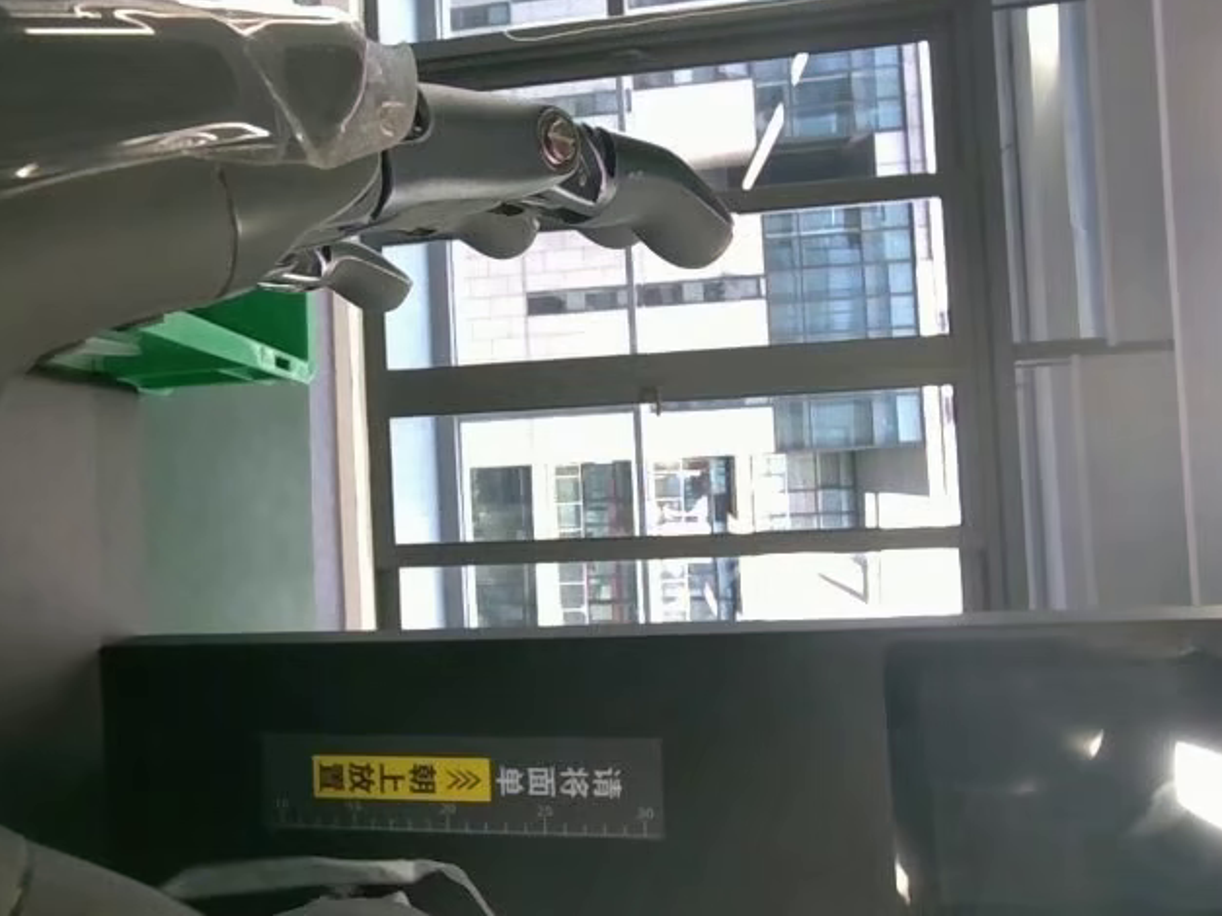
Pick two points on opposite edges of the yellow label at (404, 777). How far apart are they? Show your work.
Physical size ≈ 8.5 cm
Opposite edges: (314, 775), (493, 780)
Size in the image = √((493 − 314)² + (780 − 775)²) = 179 px
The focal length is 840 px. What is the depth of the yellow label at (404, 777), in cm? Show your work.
Depth = focal length × physical size ÷ size in the image = 840 × 8.5 ÷ 179 = 39.9 cm
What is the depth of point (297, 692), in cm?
39.1
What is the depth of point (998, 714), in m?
0.335
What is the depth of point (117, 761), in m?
0.409
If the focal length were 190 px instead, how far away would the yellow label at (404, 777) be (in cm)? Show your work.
Depth = focal length × physical size ÷ size in the image = 190 × 8.5 ÷ 179 = 9.0 cm
